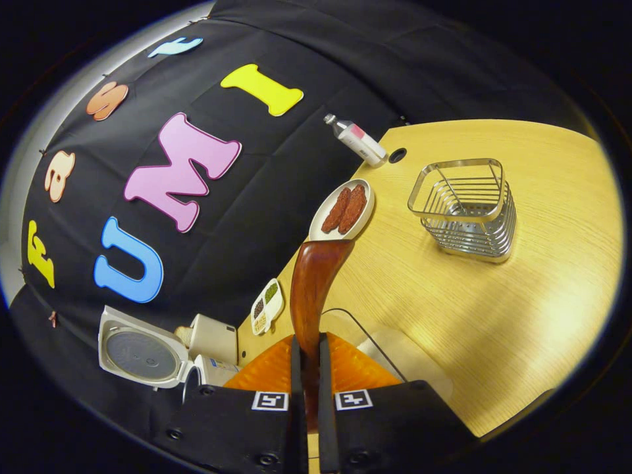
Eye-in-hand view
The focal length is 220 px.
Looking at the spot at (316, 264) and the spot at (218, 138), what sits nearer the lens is the spot at (316, 264).
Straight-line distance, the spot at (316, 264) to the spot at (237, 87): 29.2 inches.
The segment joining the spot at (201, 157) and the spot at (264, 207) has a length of 11.0 inches.
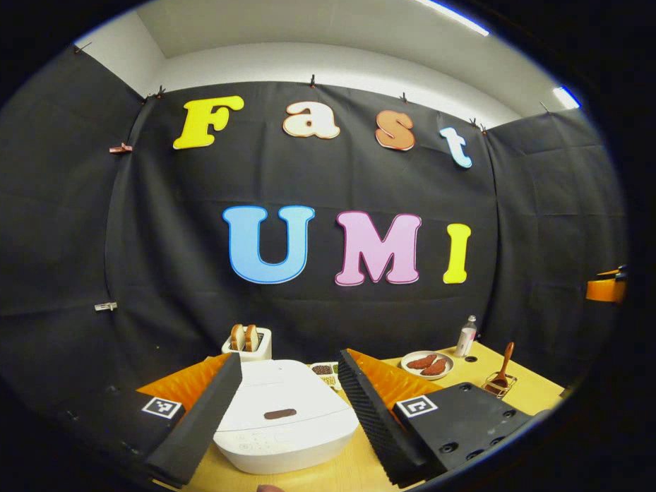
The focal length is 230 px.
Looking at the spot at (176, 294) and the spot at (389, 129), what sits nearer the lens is the spot at (176, 294).
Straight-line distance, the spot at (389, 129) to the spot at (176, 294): 46.6 inches.
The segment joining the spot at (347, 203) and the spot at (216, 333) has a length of 29.5 inches.
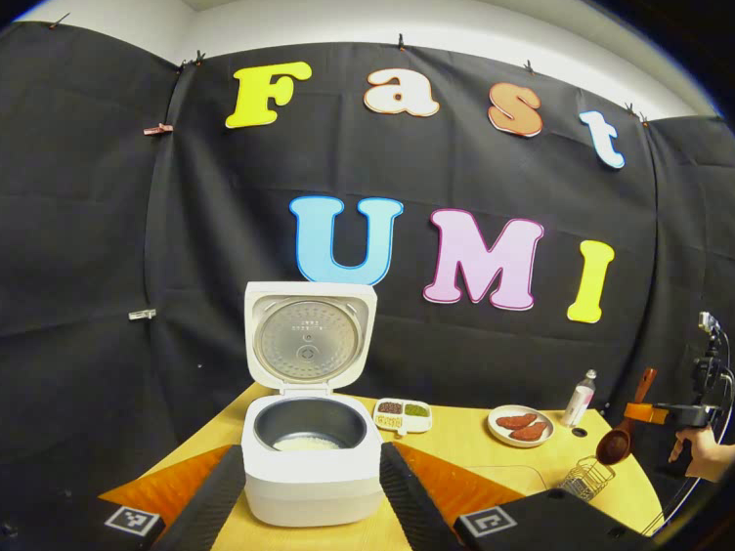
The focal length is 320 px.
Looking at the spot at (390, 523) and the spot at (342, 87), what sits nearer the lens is the spot at (390, 523).
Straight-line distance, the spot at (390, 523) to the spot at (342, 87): 49.4 inches.
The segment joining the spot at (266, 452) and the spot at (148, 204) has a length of 37.6 inches.
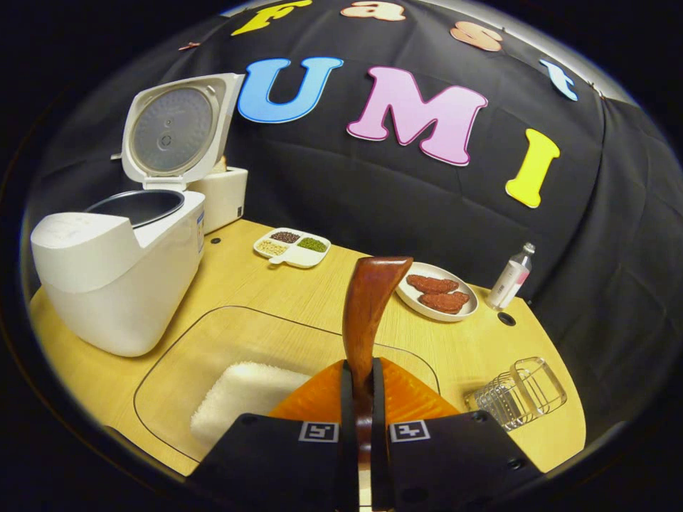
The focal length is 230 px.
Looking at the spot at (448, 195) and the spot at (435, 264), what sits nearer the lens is the spot at (448, 195).
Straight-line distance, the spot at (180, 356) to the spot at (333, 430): 9.8 inches.
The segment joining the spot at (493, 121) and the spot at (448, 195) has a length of 12.5 inches.
